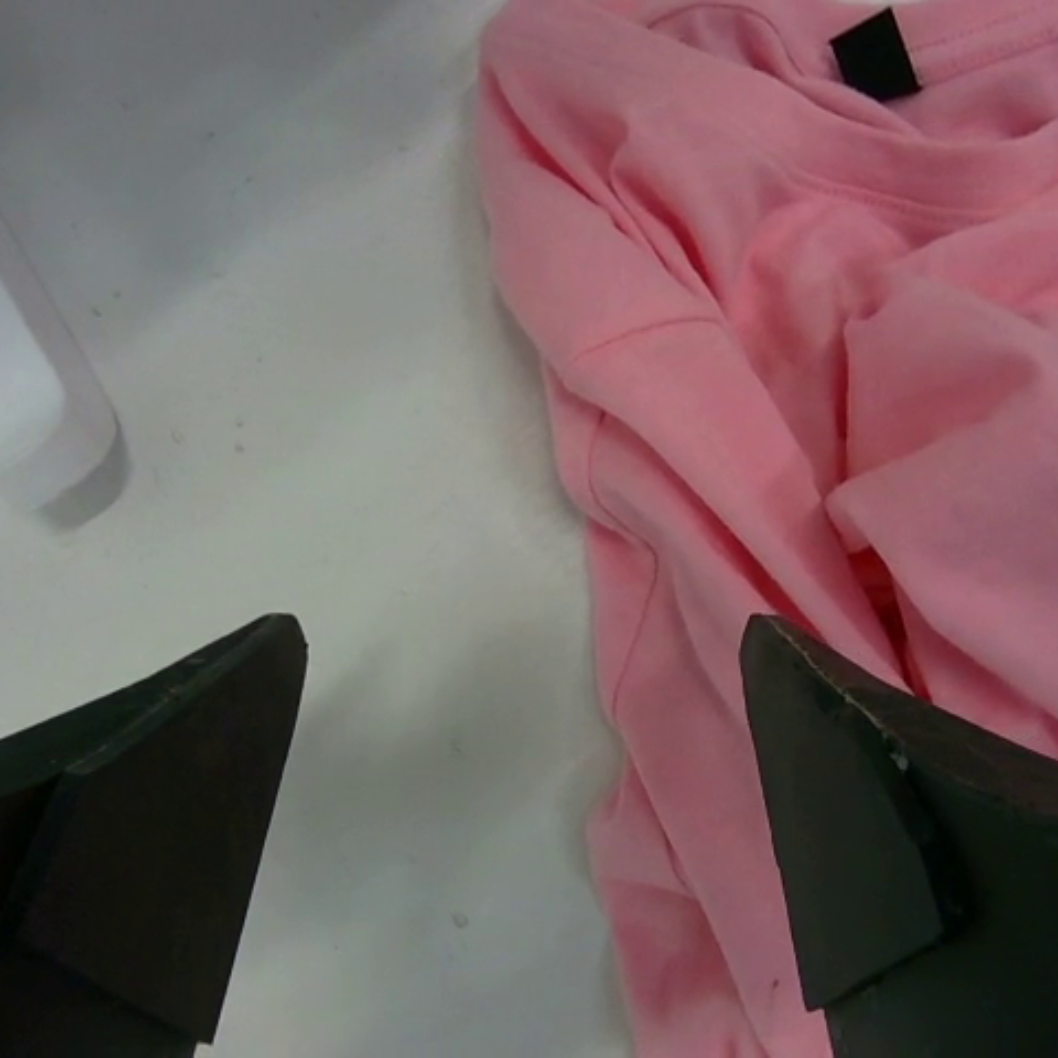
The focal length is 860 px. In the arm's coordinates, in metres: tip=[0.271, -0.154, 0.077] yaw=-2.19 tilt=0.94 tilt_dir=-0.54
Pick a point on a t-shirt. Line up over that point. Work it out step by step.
T-shirt: at (900, 364)
Spot straight below the gripper: (562, 617)
Offset right in the image ≈ 0.074 m
Offset up in the image ≈ 0.054 m
Image right, in the arm's axes = (cos(yaw), sin(yaw)) = (cos(-2.19), sin(-2.19)) = (-0.580, -0.814)
Image up, in the arm's axes = (-sin(yaw), cos(yaw)) = (0.814, -0.580)
Move = offset right × image right + offset up × image up = 0.074 × (-0.580, -0.814) + 0.054 × (0.814, -0.580) = (0.001, -0.092) m
New position = tip + move = (0.271, -0.154) + (0.001, -0.092) = (0.272, -0.246) m
Distance to move = √(0.001² + (-0.092)²) = 0.092 m
Already lined up (within 0.02 m)? 0.092 ≥ 0.02, so no
